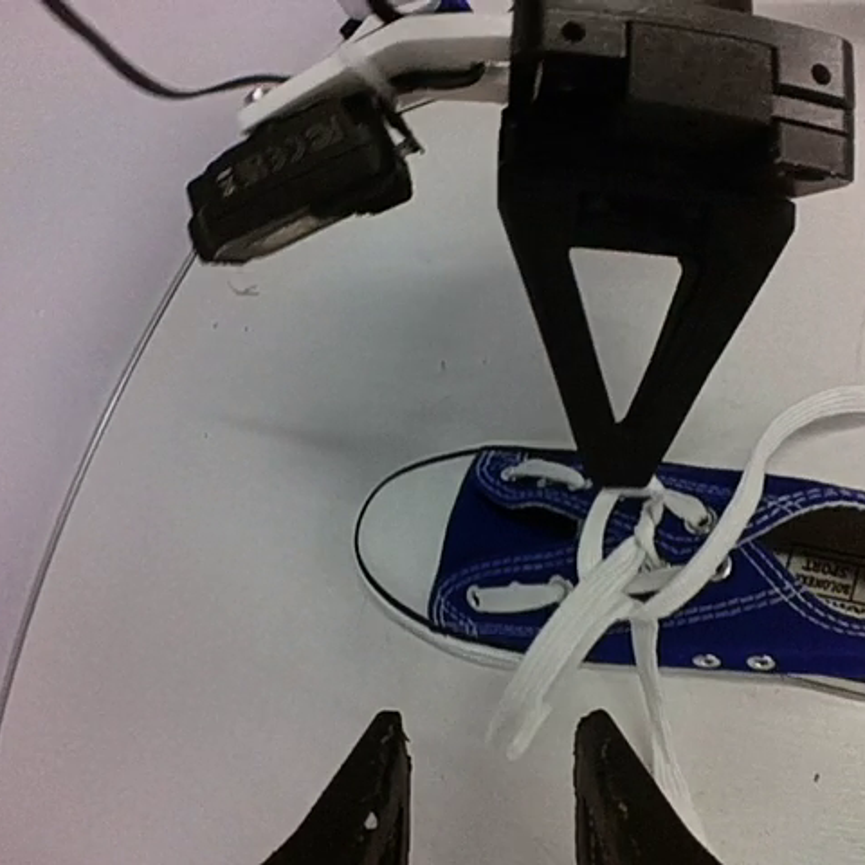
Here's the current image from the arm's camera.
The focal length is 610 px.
How far must the end effector move forward until its tips are level with the shoe at 707,572 (mm)? No need to be exact. about 58 millimetres
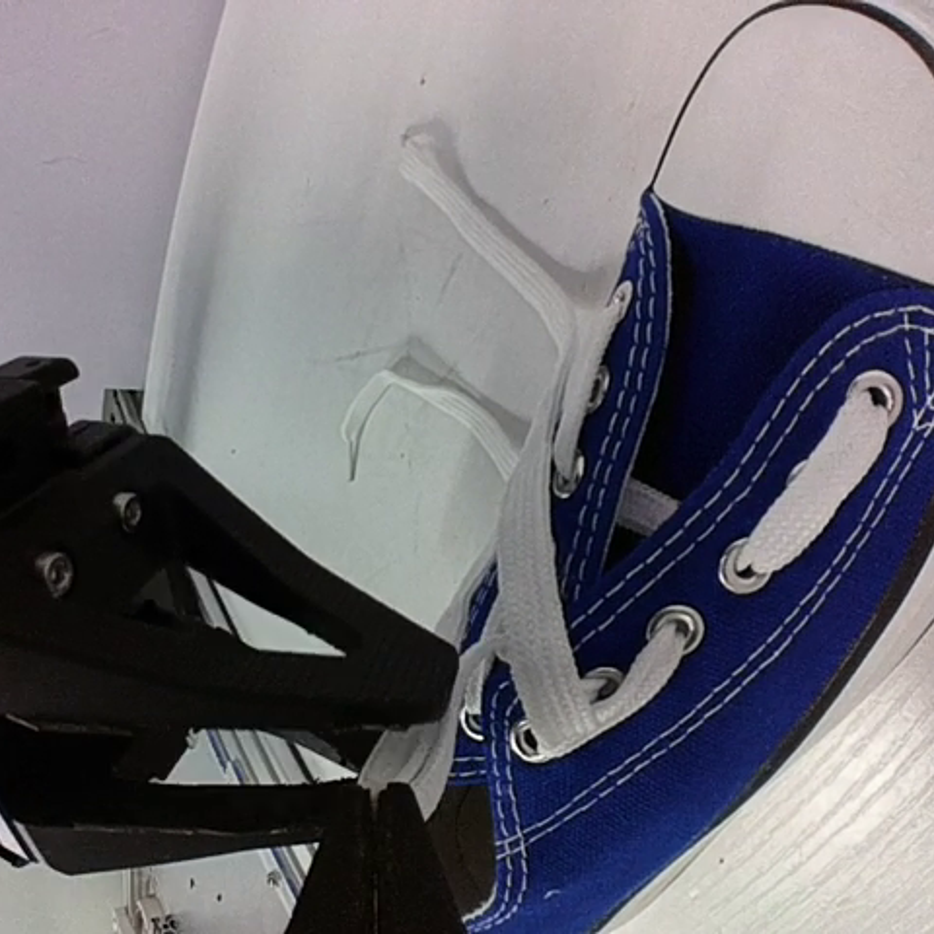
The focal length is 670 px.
How far must the end effector move forward until its tips are level with the sneaker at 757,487 (mm)? No need to be exact. about 19 millimetres
